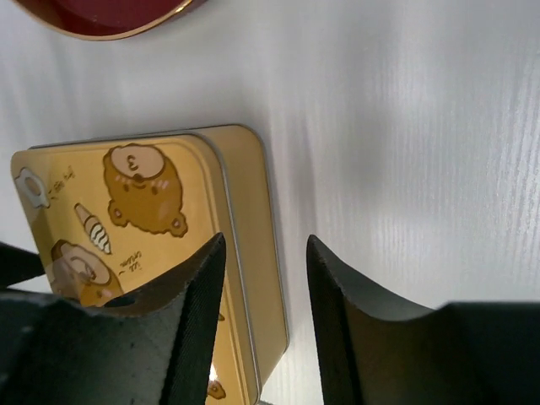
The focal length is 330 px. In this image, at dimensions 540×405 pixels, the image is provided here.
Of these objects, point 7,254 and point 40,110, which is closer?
point 7,254

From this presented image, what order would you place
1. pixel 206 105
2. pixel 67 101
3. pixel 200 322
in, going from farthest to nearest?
pixel 67 101 → pixel 206 105 → pixel 200 322

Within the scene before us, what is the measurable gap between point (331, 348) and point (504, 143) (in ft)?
0.435

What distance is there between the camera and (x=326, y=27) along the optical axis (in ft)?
0.564

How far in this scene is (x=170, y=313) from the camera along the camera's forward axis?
6.7 centimetres

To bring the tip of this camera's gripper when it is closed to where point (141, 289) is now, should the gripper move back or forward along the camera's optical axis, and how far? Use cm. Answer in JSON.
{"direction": "back", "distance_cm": 6.5}

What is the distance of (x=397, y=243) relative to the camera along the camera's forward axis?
0.624ft

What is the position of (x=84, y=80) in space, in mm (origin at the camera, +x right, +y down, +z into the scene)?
(-148, -97, 260)

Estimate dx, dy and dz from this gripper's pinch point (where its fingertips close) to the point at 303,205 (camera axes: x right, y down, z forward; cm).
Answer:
(2.3, -1.6, 6.0)

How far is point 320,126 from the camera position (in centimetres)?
19.0

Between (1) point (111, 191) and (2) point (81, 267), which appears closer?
(1) point (111, 191)

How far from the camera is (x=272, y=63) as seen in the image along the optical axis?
0.191 meters

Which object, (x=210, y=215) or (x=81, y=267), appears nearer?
(x=210, y=215)

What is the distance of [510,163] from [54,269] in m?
0.306

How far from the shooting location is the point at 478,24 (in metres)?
0.144

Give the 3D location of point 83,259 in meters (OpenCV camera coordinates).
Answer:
(-0.132, 0.040, 0.230)

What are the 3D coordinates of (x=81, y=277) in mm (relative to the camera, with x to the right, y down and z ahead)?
(-138, 55, 238)

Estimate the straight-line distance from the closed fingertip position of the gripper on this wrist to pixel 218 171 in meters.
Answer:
0.044

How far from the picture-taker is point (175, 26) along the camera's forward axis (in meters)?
0.210

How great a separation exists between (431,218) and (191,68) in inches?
6.79

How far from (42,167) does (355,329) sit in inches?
9.24

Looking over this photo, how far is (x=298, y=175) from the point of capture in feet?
0.671

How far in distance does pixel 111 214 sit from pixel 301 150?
122 mm

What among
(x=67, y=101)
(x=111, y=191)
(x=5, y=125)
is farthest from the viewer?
(x=5, y=125)

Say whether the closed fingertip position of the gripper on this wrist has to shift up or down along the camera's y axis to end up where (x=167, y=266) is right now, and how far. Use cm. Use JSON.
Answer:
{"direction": "down", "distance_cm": 1.9}

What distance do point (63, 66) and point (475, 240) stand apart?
12.57 inches

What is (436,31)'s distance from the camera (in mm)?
152
